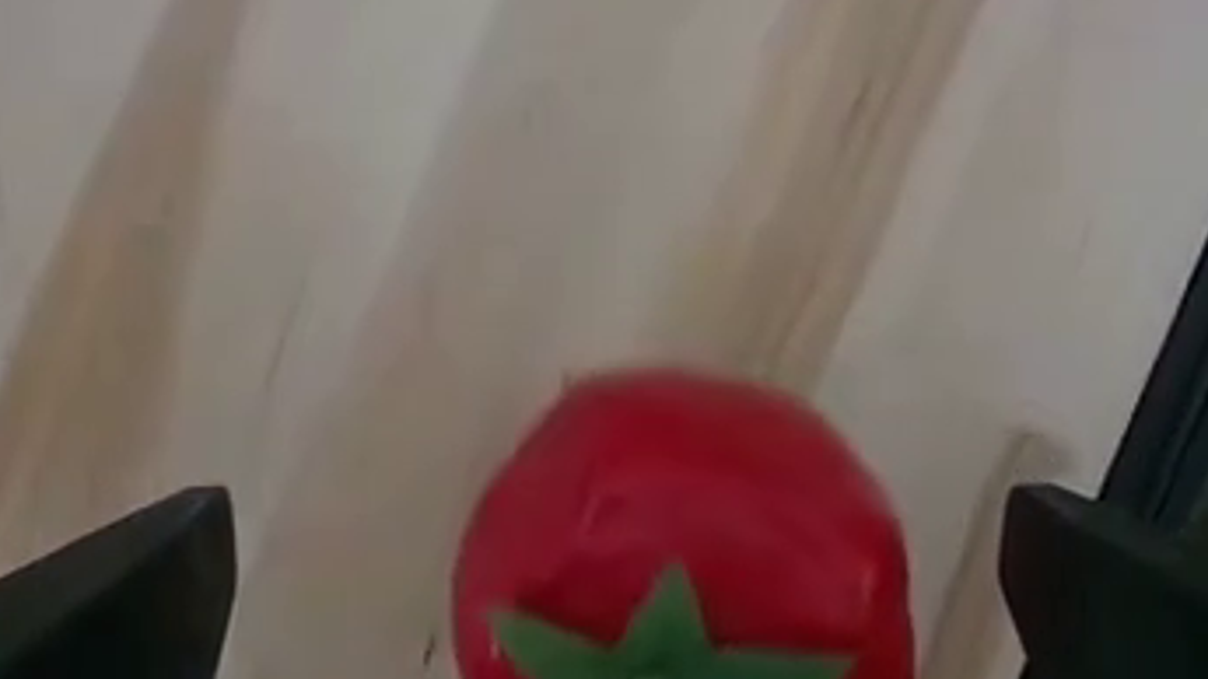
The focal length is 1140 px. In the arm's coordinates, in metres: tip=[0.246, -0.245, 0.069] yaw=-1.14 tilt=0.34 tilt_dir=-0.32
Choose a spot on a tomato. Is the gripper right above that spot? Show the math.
Tomato: at (688, 617)
Spot straight below the gripper: (474, 394)
Gap right in the picture ≈ 0.014 m
Gap up in the picture ≈ -0.017 m
Picture right, in the arm's axes = (cos(yaw), sin(yaw)) = (cos(-1.14), sin(-1.14)) = (0.418, -0.909)
Picture up, in the arm's axes = (-sin(yaw), cos(yaw)) = (0.909, 0.418)
Move = gap right · picture right + gap up · picture up = 0.014 · (0.418, -0.909) + (-0.017) · (0.909, 0.418) = (-0.010, -0.020) m
Target = tip + move = (0.246, -0.245) + (-0.010, -0.020) = (0.236, -0.265) m
Length of the move = √((-0.010)² + (-0.020)²) = 0.022 m
Lined up (within 0.02 m)? 0.022 ≥ 0.02, so no
